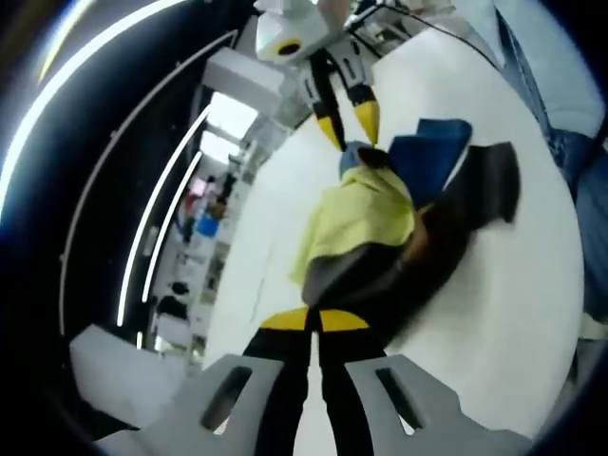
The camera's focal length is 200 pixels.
I need to know which is nearer the camera, the spot at pixel (x=256, y=250) or the spot at pixel (x=330, y=58). -> The spot at pixel (x=330, y=58)
At what distance from the camera does the spot at pixel (x=308, y=65) appear? -> 7.3 inches
Estimate the camera's range to the spot at pixel (x=477, y=241). -> 5.1 inches
Is the separation between the spot at pixel (x=452, y=271) and the camera under 2 inches? Write 1 for yes and 0 for no. -> 0
Find the depth of the spot at pixel (x=167, y=293). -> 175.9 inches
